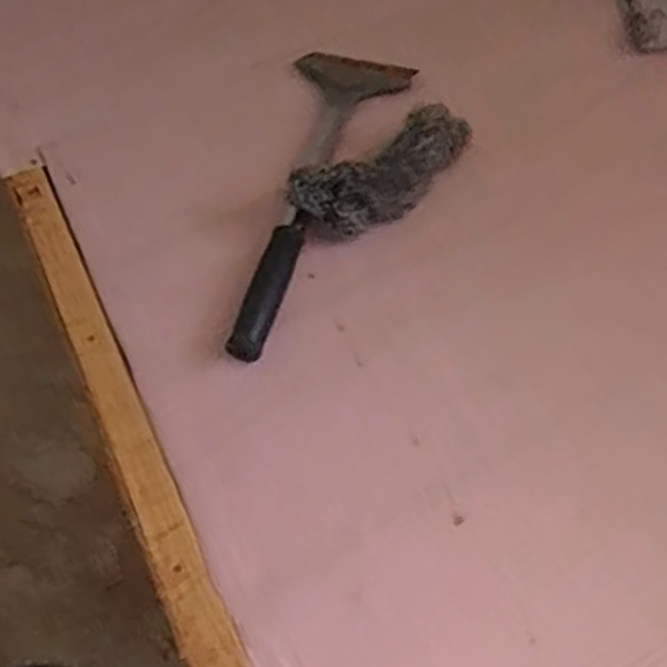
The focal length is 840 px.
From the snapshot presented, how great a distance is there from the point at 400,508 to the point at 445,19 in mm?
515

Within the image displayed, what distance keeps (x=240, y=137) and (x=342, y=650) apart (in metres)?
0.524

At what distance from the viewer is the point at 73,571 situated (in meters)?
0.951

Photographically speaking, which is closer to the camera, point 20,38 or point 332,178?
point 332,178

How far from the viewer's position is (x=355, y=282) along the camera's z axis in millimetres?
590

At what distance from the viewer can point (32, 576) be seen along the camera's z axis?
0.959 m

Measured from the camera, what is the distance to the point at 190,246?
0.643 m

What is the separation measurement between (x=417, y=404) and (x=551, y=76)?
36.1 cm

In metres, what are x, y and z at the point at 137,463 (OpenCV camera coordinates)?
(-0.119, 0.079, 0.540)

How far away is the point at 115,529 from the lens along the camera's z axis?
0.960 metres

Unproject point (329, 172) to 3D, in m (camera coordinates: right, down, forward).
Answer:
(-0.003, -0.116, 0.599)

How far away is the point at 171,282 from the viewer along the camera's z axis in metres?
0.626

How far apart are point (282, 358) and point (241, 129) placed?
0.347 meters

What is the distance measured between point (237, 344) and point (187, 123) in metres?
0.324

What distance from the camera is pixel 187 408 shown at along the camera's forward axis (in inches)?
21.92

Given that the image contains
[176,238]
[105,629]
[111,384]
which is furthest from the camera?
[105,629]

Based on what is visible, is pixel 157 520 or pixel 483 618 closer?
pixel 483 618

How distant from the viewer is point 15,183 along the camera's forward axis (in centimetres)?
68.7

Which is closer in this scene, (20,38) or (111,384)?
(111,384)

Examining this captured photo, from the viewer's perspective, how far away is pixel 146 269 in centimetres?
63.3

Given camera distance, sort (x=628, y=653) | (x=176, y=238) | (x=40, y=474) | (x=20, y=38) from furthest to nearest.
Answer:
1. (x=40, y=474)
2. (x=20, y=38)
3. (x=176, y=238)
4. (x=628, y=653)

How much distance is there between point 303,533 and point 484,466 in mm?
115

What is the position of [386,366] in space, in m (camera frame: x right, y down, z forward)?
(0.035, 0.021, 0.552)
